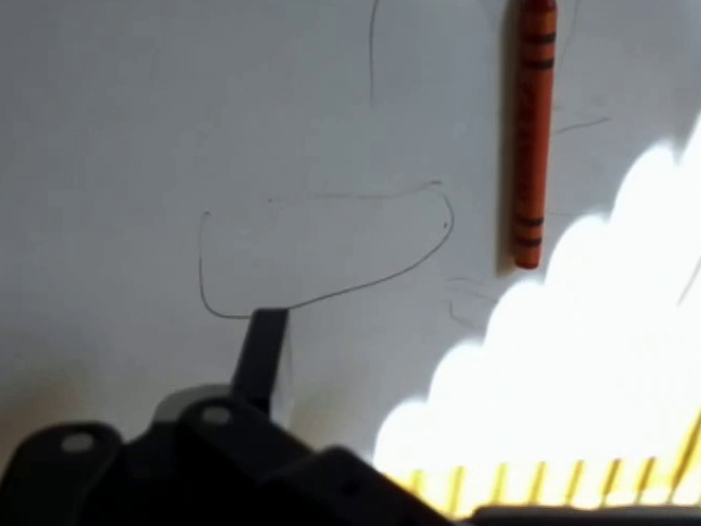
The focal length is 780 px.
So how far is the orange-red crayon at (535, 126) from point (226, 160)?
3.2 inches
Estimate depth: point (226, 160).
7.5 inches
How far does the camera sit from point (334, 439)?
9.6 inches
